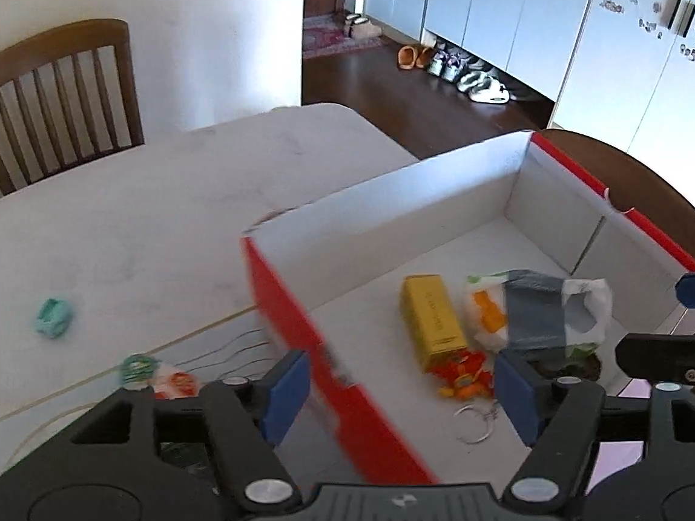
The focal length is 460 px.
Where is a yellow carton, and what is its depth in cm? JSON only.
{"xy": [425, 309], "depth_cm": 34.1}
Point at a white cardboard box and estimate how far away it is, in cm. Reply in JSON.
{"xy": [506, 203], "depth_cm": 46.4}
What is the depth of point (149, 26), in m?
0.923
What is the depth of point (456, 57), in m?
2.378
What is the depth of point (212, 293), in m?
0.365
